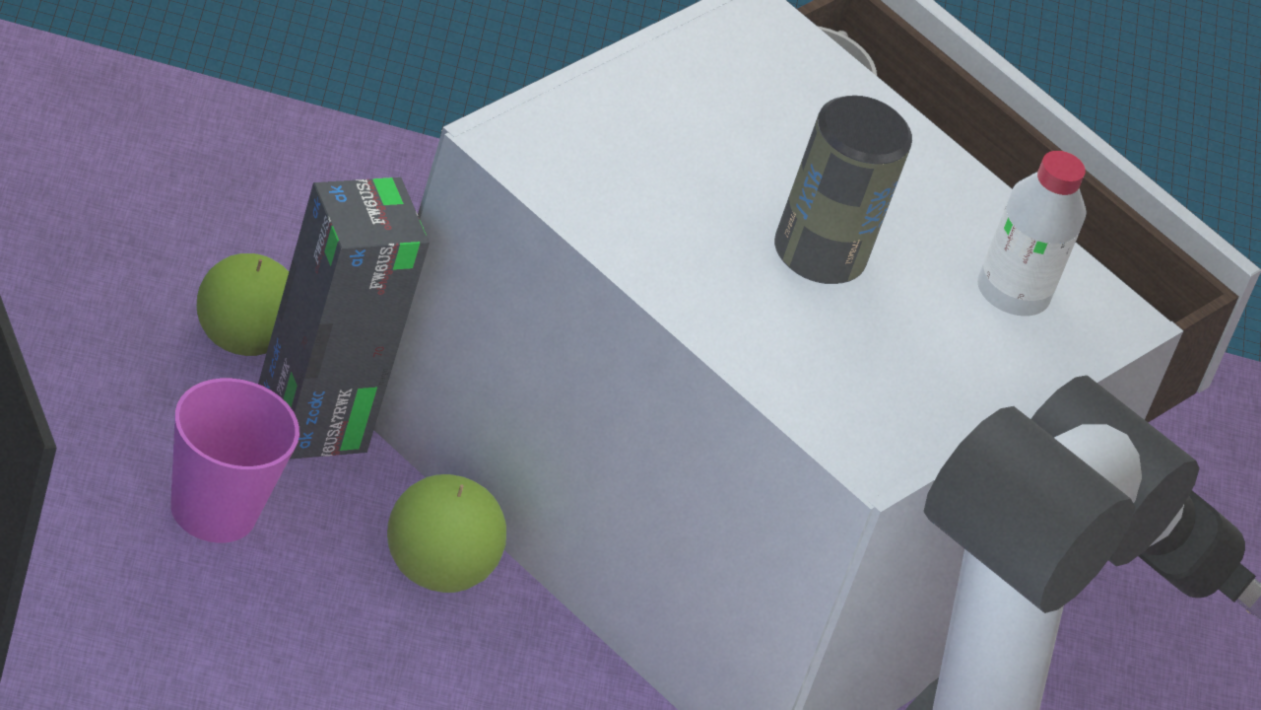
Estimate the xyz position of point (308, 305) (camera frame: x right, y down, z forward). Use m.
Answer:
(-0.224, -0.035, 3.719)

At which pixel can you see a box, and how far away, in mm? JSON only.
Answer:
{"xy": [345, 311], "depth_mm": 3701}

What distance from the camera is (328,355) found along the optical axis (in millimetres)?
3729

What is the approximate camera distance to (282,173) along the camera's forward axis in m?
4.010

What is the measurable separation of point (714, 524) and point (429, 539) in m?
0.212

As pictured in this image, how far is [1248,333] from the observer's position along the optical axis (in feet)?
18.296

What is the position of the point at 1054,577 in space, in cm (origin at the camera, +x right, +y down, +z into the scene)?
(25.9, 13.6, 325.2)

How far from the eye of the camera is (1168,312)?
3836 mm

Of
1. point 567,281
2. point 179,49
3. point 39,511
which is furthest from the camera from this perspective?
point 179,49

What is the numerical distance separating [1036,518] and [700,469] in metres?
0.406

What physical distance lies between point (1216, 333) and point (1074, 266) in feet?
0.491

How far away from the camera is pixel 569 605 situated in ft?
12.327

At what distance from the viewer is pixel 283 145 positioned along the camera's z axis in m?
4.032

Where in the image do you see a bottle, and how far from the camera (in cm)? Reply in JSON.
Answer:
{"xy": [1034, 237], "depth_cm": 361.6}

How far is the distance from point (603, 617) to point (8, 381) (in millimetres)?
734

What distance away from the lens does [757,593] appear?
11.838 feet

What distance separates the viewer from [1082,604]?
388.8 centimetres

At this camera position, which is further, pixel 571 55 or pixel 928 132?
pixel 571 55

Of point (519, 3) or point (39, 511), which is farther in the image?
point (519, 3)
